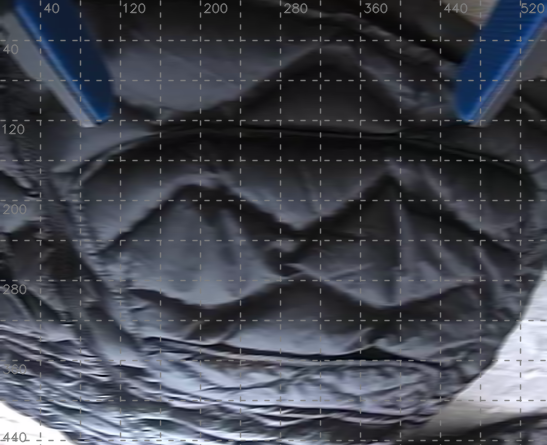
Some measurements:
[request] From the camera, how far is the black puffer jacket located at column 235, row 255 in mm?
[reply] approx. 165 mm
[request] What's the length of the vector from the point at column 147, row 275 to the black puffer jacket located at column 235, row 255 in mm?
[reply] approx. 43 mm
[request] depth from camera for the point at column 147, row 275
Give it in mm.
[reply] approx. 175 mm
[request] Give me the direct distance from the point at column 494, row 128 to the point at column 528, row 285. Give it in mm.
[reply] approx. 92 mm
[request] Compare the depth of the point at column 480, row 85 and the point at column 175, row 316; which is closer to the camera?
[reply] the point at column 480, row 85
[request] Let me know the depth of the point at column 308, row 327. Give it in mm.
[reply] approx. 183 mm
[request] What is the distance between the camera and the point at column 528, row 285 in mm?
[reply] approx. 178 mm
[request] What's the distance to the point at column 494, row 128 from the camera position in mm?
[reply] approx. 137 mm
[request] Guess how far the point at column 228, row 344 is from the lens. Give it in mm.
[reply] approx. 197 mm
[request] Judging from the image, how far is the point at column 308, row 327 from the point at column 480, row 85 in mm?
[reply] approx. 130 mm
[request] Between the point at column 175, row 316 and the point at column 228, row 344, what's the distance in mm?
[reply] approx. 31 mm
